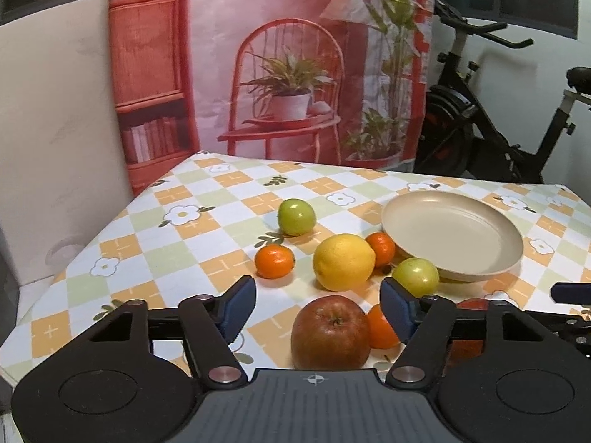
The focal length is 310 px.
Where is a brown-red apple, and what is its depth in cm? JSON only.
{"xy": [330, 333], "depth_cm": 19.9}
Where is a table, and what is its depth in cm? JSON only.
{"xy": [189, 244], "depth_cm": 36.2}
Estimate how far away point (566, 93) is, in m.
0.85
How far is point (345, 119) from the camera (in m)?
1.12
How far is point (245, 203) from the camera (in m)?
0.46
